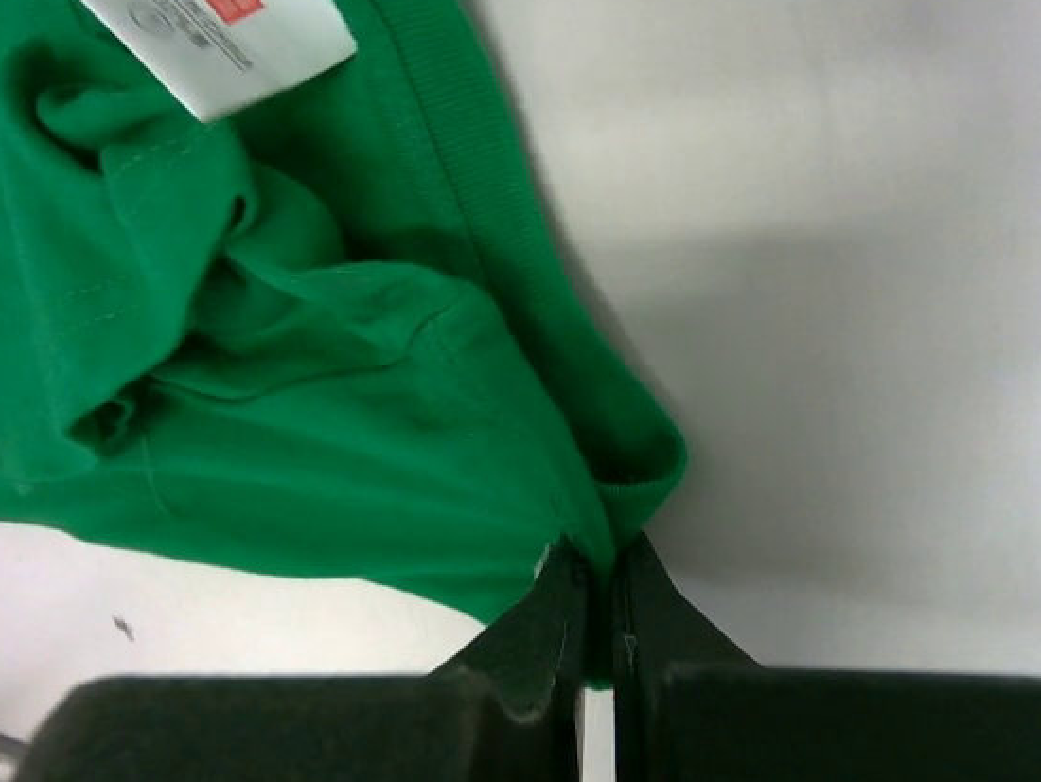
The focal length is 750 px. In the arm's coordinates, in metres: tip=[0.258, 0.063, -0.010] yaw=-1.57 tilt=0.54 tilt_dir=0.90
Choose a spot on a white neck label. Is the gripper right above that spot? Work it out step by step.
White neck label: at (216, 19)
Where the gripper would land: (607, 529)
Gap right in the image ≈ -0.058 m
Gap up in the image ≈ 0.093 m
Image right, in the arm's axes = (cos(yaw), sin(yaw)) = (cos(-1.57), sin(-1.57)) = (0.001, -1.000)
Image up, in the arm's axes = (-sin(yaw), cos(yaw)) = (1.000, 0.001)
Move = gap right × image right + gap up × image up = -0.058 × (0.001, -1.000) + 0.093 × (1.000, 0.001) = (0.093, 0.058) m
New position = tip + move = (0.258, 0.063) + (0.093, 0.058) = (0.351, 0.121) m
Distance to move = √(0.093² + 0.058²) = 0.110 m
Lined up (within 0.02 m)? 0.110 ≥ 0.02, so no
